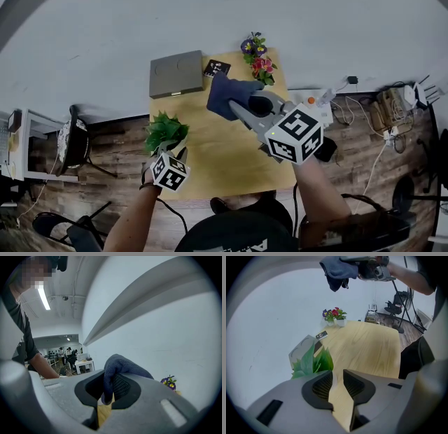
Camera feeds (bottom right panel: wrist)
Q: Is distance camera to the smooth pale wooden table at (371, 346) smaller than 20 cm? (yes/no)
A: No
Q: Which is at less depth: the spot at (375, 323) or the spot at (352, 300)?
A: spot at (352, 300)
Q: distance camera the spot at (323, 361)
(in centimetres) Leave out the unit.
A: 10.3
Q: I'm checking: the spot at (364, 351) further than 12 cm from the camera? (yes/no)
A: Yes
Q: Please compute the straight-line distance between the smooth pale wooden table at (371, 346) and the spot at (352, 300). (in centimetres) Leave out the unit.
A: 90.2
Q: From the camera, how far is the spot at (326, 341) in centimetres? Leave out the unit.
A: 38.6
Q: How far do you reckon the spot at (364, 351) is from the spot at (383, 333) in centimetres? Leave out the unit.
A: 21.0
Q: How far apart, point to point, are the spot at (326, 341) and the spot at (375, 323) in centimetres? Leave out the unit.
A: 170.4
